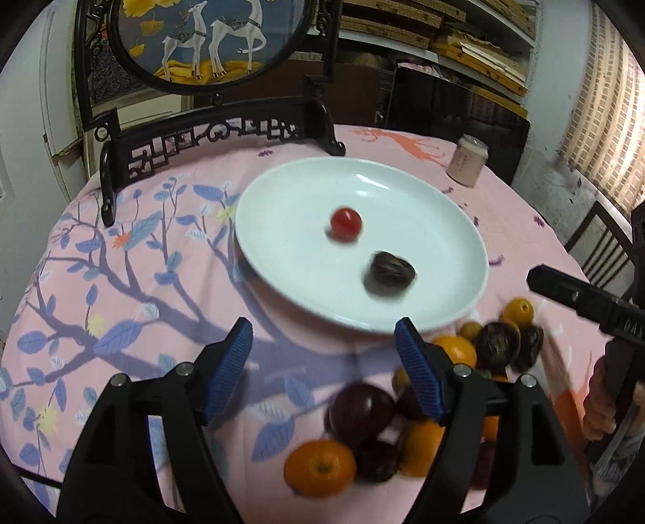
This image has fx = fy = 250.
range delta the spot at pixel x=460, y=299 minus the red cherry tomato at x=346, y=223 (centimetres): -5
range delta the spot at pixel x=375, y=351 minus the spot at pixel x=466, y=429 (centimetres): 13
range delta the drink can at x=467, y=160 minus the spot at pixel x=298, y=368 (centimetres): 22
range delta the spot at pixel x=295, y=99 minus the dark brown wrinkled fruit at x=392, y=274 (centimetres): 17
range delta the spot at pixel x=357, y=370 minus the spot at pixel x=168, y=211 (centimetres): -9
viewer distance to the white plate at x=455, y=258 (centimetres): 24
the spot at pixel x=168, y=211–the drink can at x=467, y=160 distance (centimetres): 49
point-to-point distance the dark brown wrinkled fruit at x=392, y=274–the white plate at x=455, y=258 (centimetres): 10
